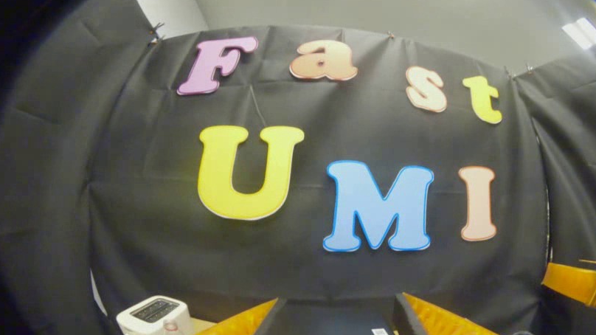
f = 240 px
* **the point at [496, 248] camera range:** 25.1 in
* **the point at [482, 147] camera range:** 29.9 in
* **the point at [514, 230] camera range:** 25.1 in
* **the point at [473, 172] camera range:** 28.5 in
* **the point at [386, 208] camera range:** 28.0 in
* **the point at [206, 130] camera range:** 31.0 in
